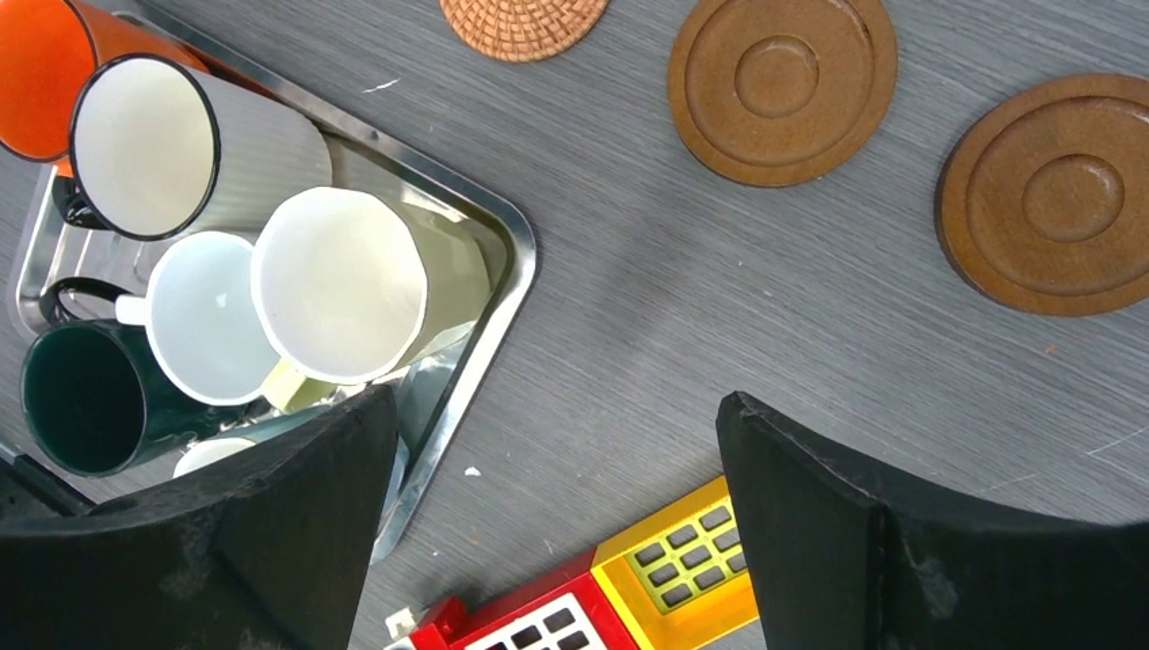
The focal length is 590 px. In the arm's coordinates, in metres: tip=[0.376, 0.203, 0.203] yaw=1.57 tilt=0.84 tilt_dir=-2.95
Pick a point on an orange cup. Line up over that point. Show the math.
Orange cup: at (61, 37)
Going straight down, the gripper lands at: (633, 346)
Error right in the picture ≈ -0.290 m
Error up in the picture ≈ 0.166 m
Picture right, in the arm's axes = (cos(yaw), sin(yaw)) = (cos(1.57), sin(1.57)) = (0.001, 1.000)
Picture up, in the arm's axes = (-sin(yaw), cos(yaw)) = (-1.000, 0.001)
Move = error right × picture right + error up × picture up = -0.290 × (0.001, 1.000) + 0.166 × (-1.000, 0.001) = (-0.166, -0.290) m
Goal = tip + move = (0.376, 0.203) + (-0.166, -0.290) = (0.210, -0.087) m
Length of the move = √((-0.166)² + (-0.290)²) = 0.334 m
Lined up before the move (within 0.02 m)? 0.334 ≥ 0.02, so no
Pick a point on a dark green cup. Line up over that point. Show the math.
Dark green cup: at (109, 413)
Going straight down, the gripper lands at: (633, 346)
Error right in the picture ≈ -0.317 m
Error up in the picture ≈ -0.041 m
Picture right, in the arm's axes = (cos(yaw), sin(yaw)) = (cos(1.57), sin(1.57)) = (0.001, 1.000)
Picture up, in the arm's axes = (-sin(yaw), cos(yaw)) = (-1.000, 0.001)
Move = error right × picture right + error up × picture up = -0.317 × (0.001, 1.000) + (-0.041) × (-1.000, 0.001) = (0.041, -0.317) m
Goal = tip + move = (0.376, 0.203) + (0.041, -0.317) = (0.417, -0.114) m
Length of the move = √(0.041² + (-0.317)²) = 0.320 m
Lined up before the move (within 0.02 m)? 0.320 ≥ 0.02, so no
